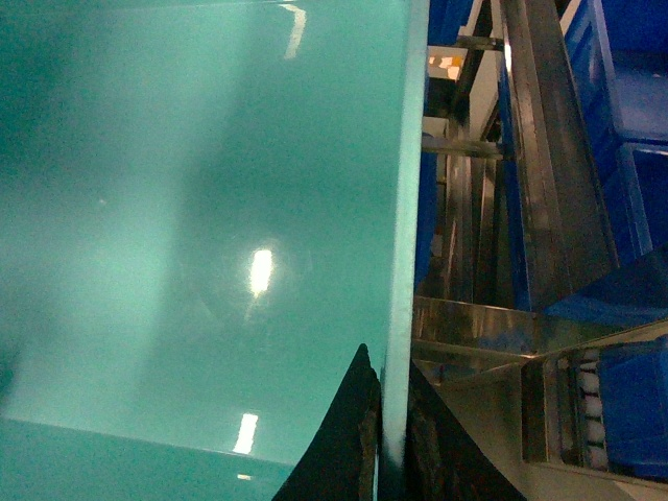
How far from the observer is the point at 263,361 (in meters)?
0.171

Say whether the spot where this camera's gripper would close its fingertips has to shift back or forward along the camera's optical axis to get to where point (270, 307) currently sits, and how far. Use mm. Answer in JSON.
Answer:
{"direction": "forward", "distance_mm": 75}

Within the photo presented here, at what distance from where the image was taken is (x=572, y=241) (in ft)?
1.195

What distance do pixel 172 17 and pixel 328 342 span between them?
182 millimetres

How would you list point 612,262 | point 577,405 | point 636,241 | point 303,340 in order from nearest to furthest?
1. point 303,340
2. point 612,262
3. point 636,241
4. point 577,405

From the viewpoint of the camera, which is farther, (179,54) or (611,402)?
(611,402)

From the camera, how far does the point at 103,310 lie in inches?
7.39

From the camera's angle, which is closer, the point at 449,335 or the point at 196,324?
the point at 196,324

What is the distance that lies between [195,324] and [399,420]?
0.127 metres

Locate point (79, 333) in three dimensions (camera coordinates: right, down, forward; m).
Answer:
(-0.118, 0.033, 0.187)

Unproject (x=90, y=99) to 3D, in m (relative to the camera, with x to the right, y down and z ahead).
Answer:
(-0.128, -0.081, 0.211)

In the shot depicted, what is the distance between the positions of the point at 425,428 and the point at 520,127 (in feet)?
1.518

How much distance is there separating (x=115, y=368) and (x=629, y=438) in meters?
0.654

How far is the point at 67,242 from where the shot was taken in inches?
7.81

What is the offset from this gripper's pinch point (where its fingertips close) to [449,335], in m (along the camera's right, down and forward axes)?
(0.075, 0.038, 0.230)

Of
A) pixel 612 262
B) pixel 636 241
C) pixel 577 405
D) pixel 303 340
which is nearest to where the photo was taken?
pixel 303 340

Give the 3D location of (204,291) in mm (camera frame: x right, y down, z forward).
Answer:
(-60, 14, 182)

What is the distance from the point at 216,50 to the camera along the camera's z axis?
20.4cm

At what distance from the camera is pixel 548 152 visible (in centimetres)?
43.2

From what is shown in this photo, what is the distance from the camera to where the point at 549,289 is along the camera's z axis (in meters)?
0.352

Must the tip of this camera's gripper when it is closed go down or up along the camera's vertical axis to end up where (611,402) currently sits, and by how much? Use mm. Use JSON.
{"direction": "down", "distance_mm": 189}

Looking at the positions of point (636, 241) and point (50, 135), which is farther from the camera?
point (636, 241)

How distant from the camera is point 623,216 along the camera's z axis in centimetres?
57.1

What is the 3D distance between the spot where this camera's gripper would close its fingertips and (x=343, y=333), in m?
0.068

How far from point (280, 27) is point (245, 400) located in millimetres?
171

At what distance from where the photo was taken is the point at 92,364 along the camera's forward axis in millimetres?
182

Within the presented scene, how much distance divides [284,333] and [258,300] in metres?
0.018
